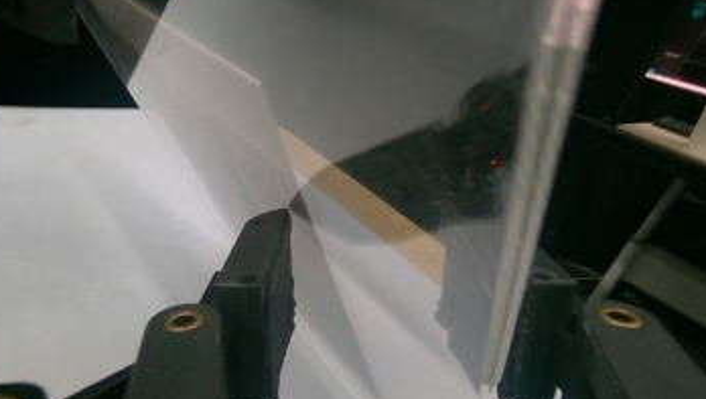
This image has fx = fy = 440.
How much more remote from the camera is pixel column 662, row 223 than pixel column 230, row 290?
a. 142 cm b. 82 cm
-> a
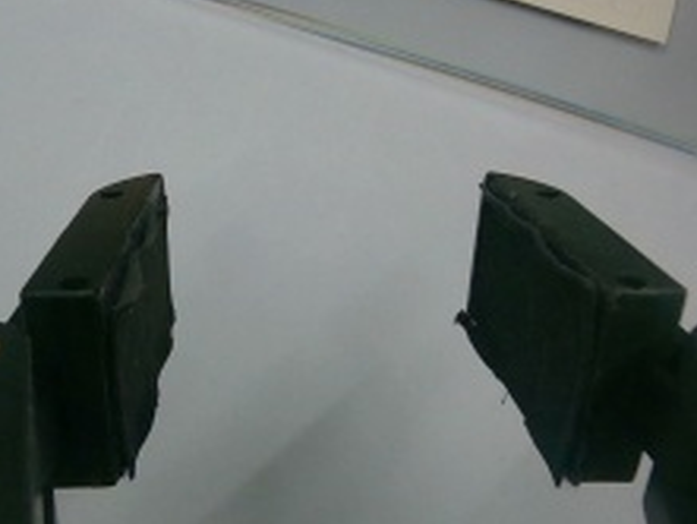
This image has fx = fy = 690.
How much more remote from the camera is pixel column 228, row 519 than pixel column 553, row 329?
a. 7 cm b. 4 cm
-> b
